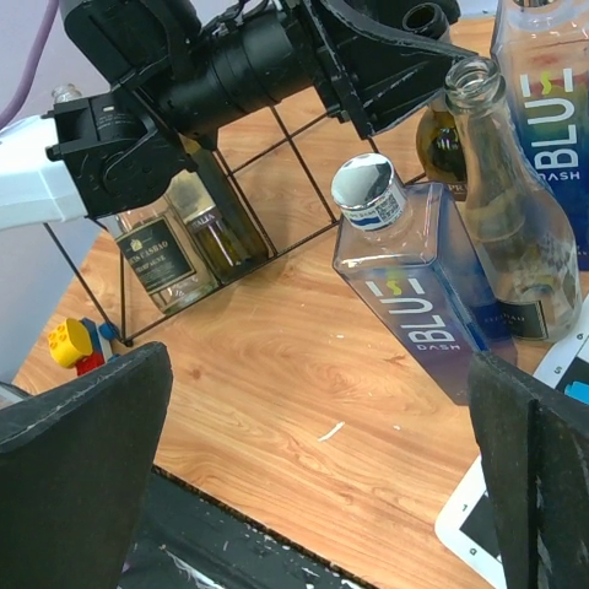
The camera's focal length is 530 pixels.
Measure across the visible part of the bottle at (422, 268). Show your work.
Real size ≈ 7.4 cm
Edge pixels: (374, 313), (465, 231)
Apparent size = sqrt((465 - 374)^2 + (313 - 231)^2) = 122 px
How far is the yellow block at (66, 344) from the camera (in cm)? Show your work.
Real size ≈ 5.2 cm
Edge pixels: (52, 354), (87, 331)
Apparent size = sqrt((87 - 52)^2 + (354 - 331)^2) = 42 px
Distance from the camera = focal length * real size / apparent size = 530 * 5.2 / 42 = 65.6 cm
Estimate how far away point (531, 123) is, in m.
0.351
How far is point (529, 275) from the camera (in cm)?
39.3
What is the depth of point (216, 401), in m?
0.625
